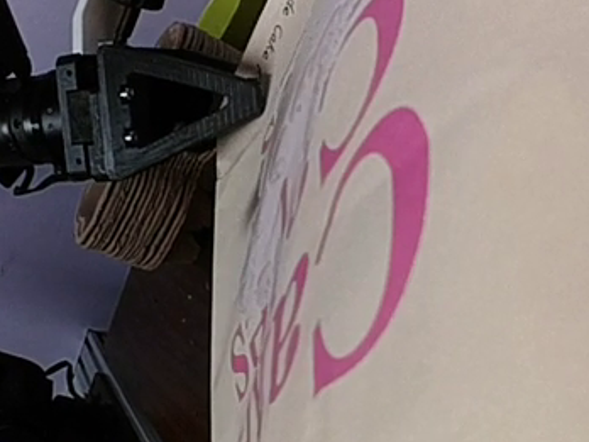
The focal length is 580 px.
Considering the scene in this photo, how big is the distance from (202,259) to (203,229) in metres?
0.028

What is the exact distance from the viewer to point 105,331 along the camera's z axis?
2.475 ft

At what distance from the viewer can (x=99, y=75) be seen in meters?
0.262

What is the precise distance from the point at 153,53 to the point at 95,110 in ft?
0.137

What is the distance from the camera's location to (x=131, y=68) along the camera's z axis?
0.845 ft

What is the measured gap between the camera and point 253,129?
0.872 feet

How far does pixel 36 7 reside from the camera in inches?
25.05

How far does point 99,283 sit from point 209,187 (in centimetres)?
32.8

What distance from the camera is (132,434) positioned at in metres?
0.506

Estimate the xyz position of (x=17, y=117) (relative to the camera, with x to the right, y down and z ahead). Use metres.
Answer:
(-0.159, -0.062, 0.303)

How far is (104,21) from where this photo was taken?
0.967 feet

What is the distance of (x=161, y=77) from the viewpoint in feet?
0.871

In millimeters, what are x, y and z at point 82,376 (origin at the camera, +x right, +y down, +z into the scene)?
(-282, 207, 709)

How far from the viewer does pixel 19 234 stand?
0.680 m

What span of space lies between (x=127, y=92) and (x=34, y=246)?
0.508 m

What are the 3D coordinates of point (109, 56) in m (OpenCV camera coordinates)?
(-0.086, -0.078, 0.254)
